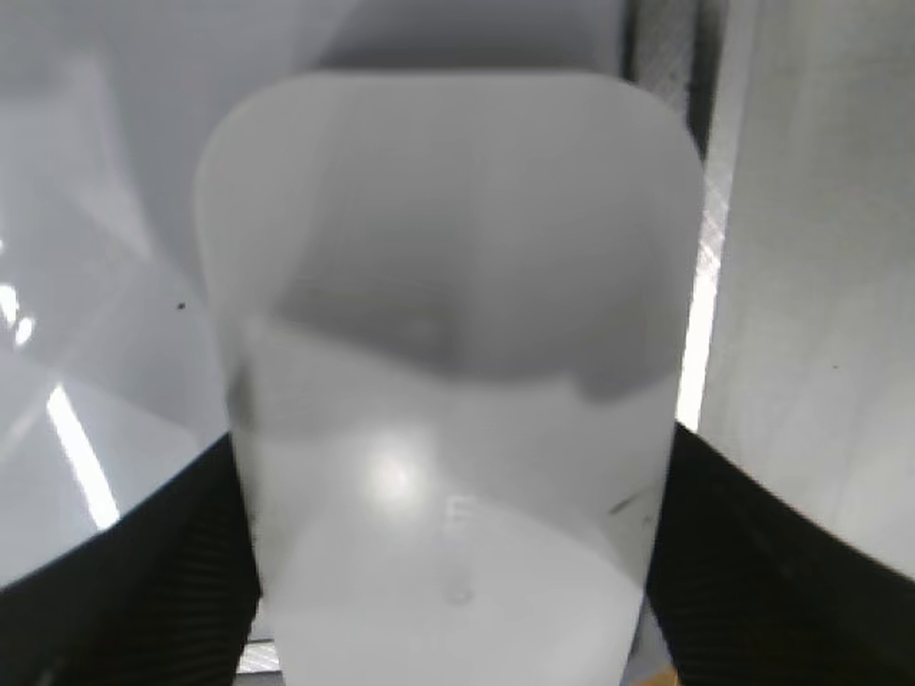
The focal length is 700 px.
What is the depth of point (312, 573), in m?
0.104
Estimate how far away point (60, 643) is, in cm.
6.2
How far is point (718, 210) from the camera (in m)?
0.130
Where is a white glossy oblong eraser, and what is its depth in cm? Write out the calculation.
Position in the image: (449, 386)
Endpoints: (230, 378), (676, 378)
Size in pixels = 676 - 230 = 446 px
Real size ≈ 6.1 cm
Depth = focal length × real size / size in pixels = 700 × 6.1 / 446 = 9.6 cm
